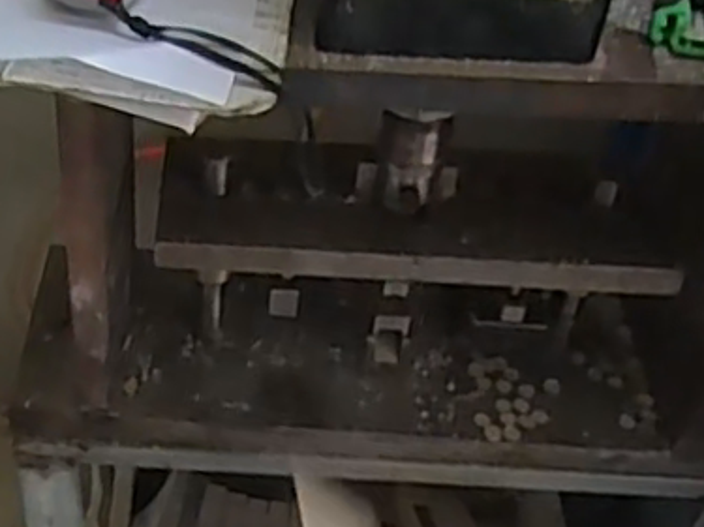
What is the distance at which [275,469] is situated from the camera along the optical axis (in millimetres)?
704

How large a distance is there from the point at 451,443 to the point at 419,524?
0.365m

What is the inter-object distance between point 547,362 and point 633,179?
0.153m

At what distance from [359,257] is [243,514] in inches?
18.35

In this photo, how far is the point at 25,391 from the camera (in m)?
0.724

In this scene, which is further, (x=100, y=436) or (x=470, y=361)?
(x=470, y=361)

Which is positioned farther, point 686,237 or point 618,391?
point 618,391

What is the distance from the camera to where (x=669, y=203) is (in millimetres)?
694

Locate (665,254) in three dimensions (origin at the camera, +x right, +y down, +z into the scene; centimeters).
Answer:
(18.7, -0.7, 69.6)

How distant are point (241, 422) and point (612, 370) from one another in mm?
263

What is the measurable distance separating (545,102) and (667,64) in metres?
0.063

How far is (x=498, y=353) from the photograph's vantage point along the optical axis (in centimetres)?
79.2

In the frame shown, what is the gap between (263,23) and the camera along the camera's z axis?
1.777 feet

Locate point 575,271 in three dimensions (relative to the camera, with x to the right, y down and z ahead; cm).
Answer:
(13.0, 0.4, 67.2)

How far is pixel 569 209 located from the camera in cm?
69.8

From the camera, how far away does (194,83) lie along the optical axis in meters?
0.484

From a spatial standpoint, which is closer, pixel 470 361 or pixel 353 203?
pixel 353 203

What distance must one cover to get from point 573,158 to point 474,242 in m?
0.084

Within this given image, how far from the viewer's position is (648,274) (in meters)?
0.676

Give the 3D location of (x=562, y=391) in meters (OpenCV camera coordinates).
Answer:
(0.139, 0.086, 0.764)

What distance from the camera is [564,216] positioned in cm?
69.8
